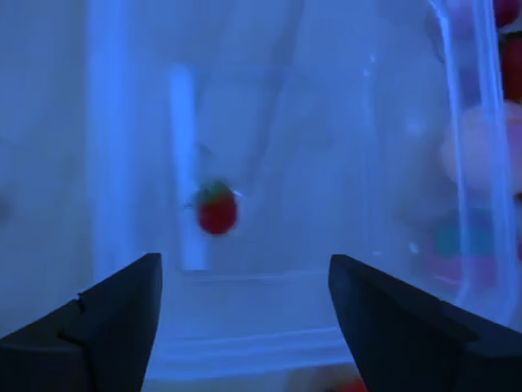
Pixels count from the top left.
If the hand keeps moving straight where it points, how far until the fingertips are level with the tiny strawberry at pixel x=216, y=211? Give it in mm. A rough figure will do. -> Approx. 76 mm.
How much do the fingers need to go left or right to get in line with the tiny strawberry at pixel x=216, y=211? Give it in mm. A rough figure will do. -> I'd say 9 mm left.
